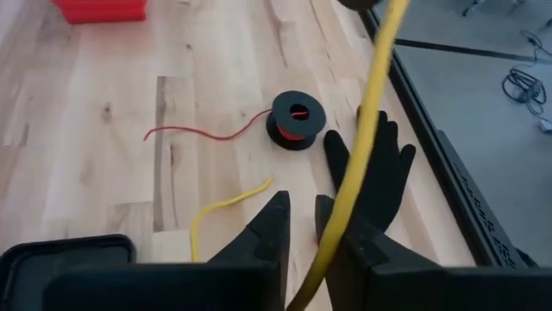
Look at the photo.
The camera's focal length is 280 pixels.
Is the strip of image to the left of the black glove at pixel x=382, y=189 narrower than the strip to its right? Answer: no
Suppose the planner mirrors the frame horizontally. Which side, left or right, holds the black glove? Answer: left
